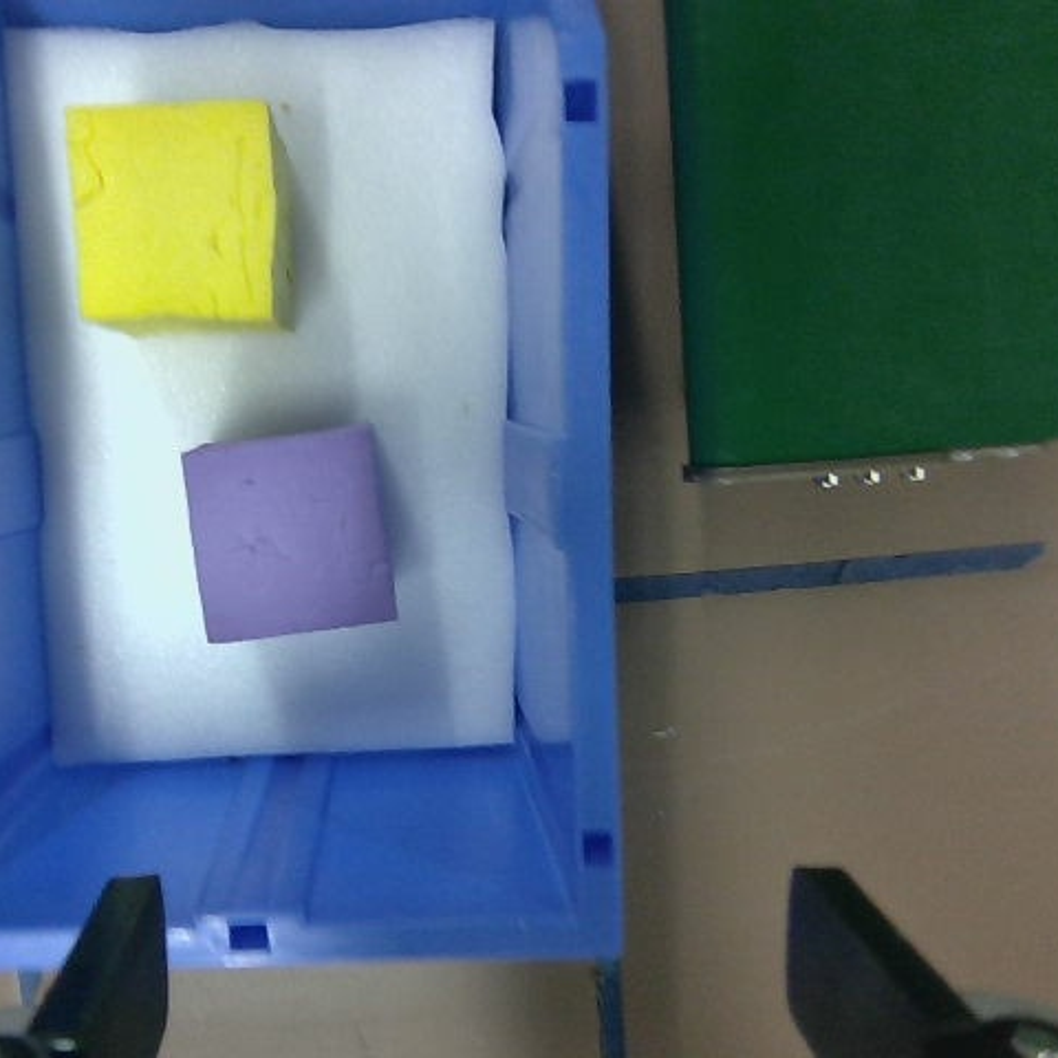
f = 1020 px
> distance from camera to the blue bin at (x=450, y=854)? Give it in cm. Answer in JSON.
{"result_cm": 31.5}
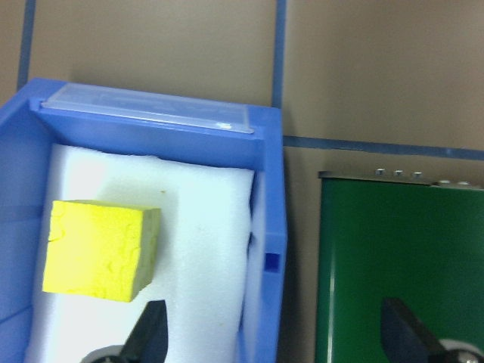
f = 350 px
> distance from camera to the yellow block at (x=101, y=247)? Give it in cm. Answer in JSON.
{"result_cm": 23.0}
